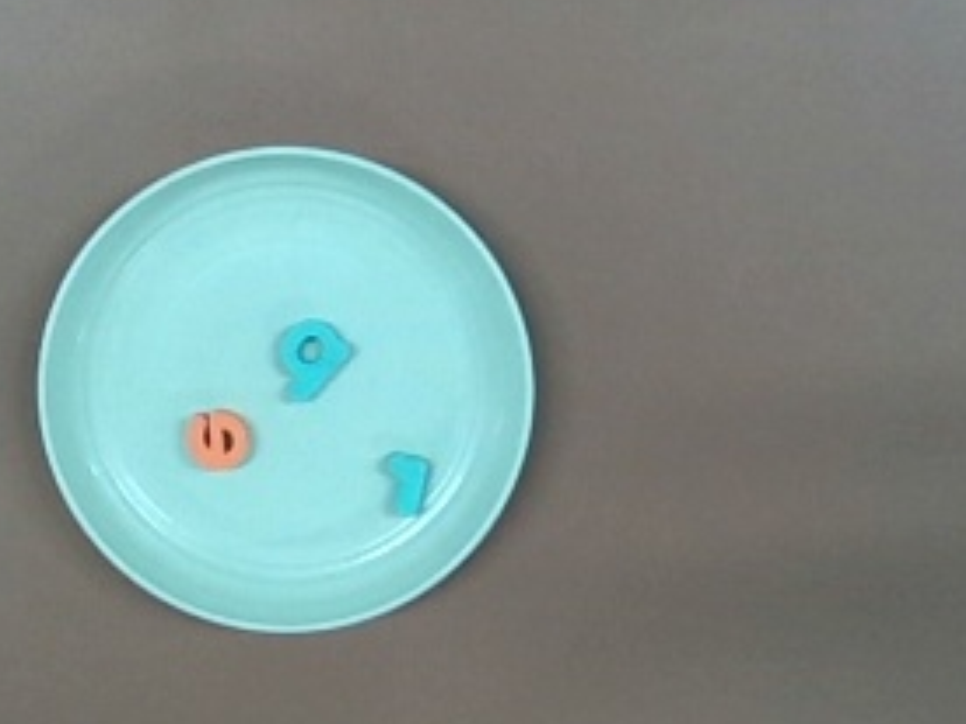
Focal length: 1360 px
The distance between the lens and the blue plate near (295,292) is 55.7 centimeters.
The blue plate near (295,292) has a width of 19.8 centimeters.
